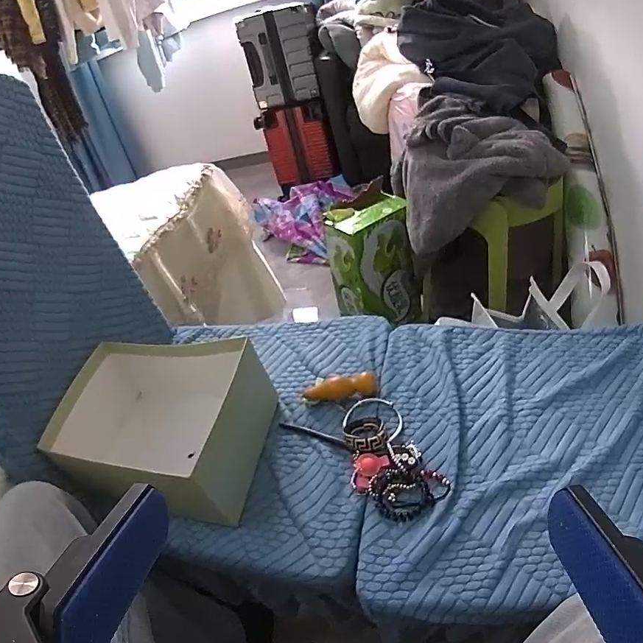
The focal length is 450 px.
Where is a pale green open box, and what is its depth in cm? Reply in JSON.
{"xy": [160, 426], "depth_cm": 56.4}
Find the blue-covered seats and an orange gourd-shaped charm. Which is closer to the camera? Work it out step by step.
Blue-covered seats: pixel (543, 426), depth ≈ 46.8 cm
Orange gourd-shaped charm: pixel (341, 387), depth ≈ 52.3 cm
Comparison: 46.8 < 52.3
Closer: blue-covered seats
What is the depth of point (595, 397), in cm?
48.1
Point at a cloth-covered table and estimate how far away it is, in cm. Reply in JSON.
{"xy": [190, 249], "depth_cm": 82.8}
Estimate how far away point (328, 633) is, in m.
0.768
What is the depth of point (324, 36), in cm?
132.0
